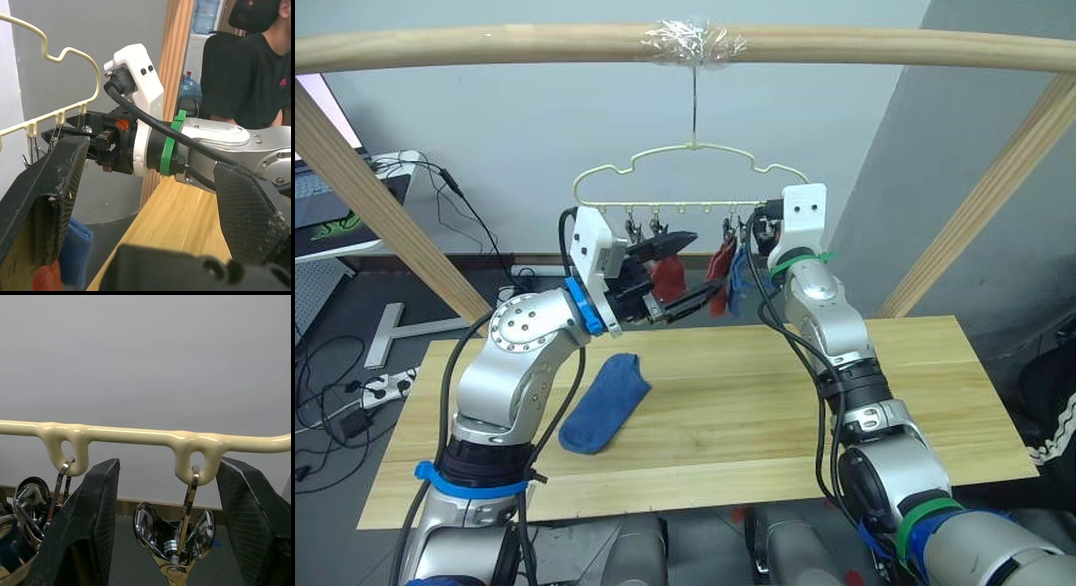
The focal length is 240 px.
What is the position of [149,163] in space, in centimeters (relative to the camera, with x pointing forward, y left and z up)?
(21.0, -0.3, -1.6)

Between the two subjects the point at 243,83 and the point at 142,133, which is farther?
the point at 243,83

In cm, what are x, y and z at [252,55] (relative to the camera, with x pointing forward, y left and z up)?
(85.1, -37.8, 31.8)

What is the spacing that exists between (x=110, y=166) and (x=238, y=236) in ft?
0.508

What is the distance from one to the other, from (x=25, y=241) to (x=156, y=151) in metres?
0.154

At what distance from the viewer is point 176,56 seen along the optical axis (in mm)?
493

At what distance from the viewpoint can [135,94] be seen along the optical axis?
7.46 inches

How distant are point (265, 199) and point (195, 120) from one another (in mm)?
154

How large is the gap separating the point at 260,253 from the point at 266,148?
0.453ft

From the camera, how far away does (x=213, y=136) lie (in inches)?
7.91

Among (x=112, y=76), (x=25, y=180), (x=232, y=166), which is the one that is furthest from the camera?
(x=112, y=76)

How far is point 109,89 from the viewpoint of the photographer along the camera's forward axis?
0.569ft

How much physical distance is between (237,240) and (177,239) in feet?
1.106

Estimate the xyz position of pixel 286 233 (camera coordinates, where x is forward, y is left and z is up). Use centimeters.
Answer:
(6.2, -3.6, -2.3)

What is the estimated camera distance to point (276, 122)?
101.1 cm

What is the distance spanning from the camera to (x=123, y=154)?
0.705ft

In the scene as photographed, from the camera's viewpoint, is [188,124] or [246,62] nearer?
[188,124]

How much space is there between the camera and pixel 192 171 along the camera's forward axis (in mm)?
207

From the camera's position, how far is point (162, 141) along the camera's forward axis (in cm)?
20.3

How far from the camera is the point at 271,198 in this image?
7.1 cm

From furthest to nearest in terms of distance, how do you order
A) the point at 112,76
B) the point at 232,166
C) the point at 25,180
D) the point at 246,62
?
the point at 246,62 > the point at 112,76 > the point at 232,166 > the point at 25,180

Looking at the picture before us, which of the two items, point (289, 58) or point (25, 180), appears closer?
point (25, 180)

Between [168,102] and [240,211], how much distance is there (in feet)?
1.451
